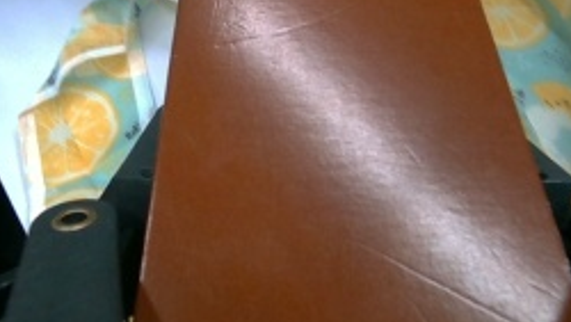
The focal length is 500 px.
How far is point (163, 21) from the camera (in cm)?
26.0
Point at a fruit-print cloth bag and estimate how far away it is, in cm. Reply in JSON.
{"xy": [85, 119], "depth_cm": 22.6}
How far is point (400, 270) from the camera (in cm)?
6.4
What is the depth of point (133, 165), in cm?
8.0
